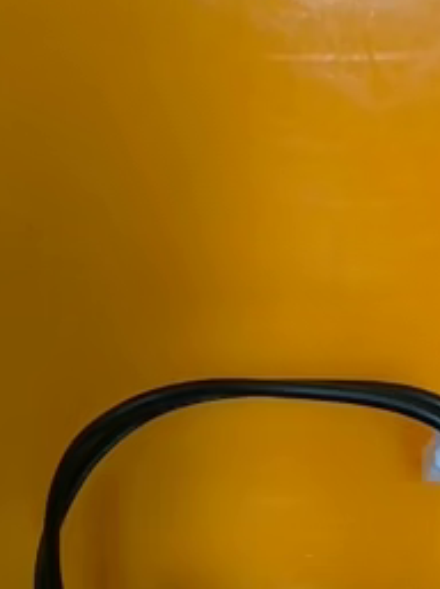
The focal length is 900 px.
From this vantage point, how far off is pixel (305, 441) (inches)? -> 3.9
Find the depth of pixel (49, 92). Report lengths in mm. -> 87
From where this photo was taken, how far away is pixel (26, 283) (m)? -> 0.092
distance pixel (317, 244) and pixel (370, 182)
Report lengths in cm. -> 0.8
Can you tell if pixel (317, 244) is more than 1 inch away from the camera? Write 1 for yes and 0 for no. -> 1
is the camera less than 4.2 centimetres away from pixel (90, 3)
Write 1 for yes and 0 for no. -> 0
